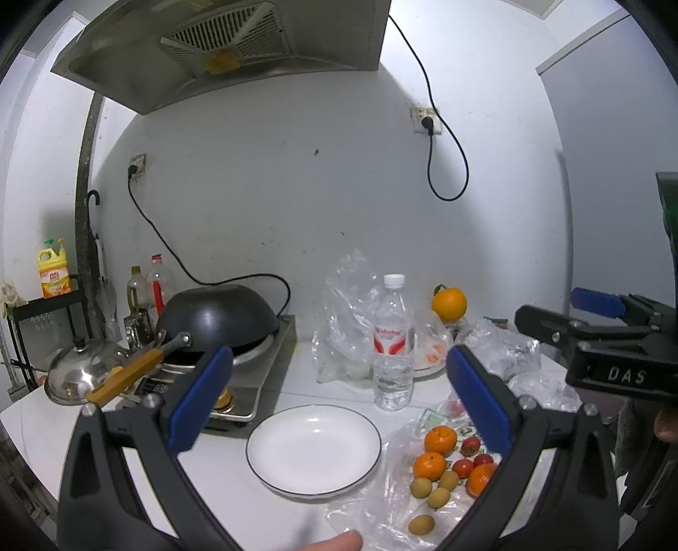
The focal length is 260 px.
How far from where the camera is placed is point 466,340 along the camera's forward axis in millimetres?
367

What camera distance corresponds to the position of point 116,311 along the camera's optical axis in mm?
751

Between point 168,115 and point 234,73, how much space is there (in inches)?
11.32

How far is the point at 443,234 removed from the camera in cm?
69.3

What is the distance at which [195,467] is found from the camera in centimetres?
24.4

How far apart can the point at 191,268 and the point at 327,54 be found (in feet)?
2.574

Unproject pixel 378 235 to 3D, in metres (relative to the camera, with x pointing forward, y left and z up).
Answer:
(0.701, -0.114, 0.105)

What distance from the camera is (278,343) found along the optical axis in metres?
0.513

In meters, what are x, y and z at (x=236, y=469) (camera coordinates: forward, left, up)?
(0.257, 0.136, -0.264)

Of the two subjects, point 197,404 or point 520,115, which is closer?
point 197,404

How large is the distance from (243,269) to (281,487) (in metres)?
0.608

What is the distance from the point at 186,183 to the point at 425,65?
2.875ft

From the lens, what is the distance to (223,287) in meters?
0.580

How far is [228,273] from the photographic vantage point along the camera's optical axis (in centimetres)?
72.7

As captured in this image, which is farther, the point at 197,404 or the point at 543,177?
the point at 543,177

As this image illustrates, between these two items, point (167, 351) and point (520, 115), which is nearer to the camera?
point (167, 351)

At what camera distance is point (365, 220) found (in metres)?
0.696
